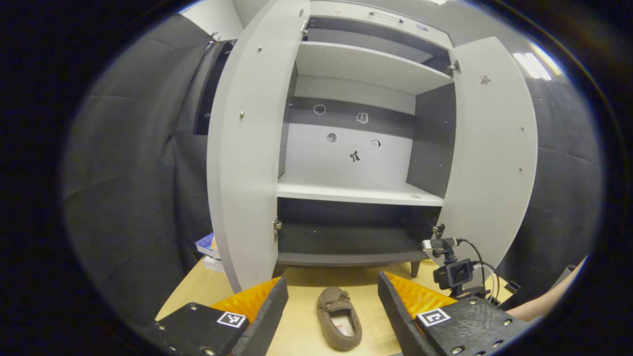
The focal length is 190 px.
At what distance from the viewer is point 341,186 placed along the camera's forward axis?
1.599ft

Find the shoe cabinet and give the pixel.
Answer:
(360,195)

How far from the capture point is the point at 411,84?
0.483 m

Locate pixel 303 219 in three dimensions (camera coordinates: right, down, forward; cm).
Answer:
(-4.9, 17.2, 64.5)

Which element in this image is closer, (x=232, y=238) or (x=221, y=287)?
(x=232, y=238)

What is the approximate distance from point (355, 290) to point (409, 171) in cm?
50.3

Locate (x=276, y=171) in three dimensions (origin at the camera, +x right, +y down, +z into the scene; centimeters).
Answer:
(-8.5, -1.5, 37.5)

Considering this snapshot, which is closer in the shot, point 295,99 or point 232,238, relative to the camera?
point 232,238

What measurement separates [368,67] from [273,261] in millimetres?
660

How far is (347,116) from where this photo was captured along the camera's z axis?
584 mm

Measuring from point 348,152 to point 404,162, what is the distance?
22.1cm

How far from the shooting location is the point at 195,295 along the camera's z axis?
330mm

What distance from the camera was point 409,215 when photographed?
58.5cm

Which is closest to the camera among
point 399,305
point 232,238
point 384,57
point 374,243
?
point 399,305

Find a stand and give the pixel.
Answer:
(454,271)

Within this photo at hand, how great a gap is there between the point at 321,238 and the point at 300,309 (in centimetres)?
26.1

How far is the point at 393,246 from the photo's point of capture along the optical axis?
1.614 feet

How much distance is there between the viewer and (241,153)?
0.579 ft

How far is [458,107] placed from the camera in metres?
0.349
